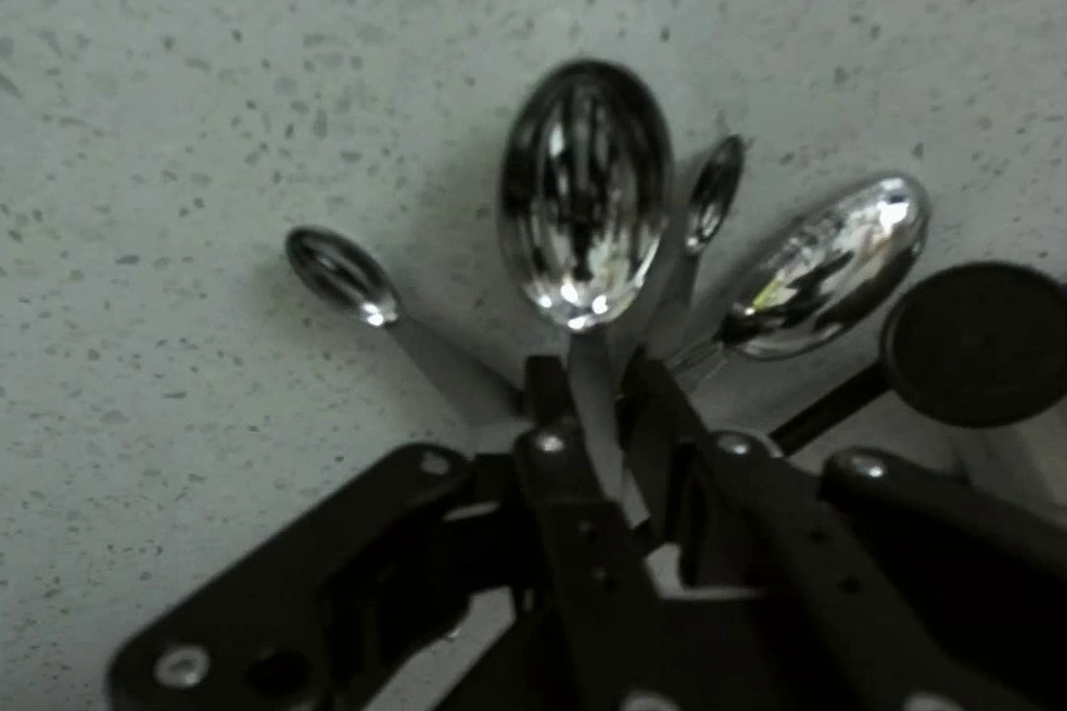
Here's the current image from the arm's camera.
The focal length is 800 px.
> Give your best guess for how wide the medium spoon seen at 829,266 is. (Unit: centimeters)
2.3 cm
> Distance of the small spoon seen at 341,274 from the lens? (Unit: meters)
0.144 m
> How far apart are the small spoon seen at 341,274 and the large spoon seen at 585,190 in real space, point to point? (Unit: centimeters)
4.6 cm
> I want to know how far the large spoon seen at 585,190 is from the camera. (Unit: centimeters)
13.5 cm
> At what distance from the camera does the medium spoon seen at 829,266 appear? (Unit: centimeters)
15.3 cm
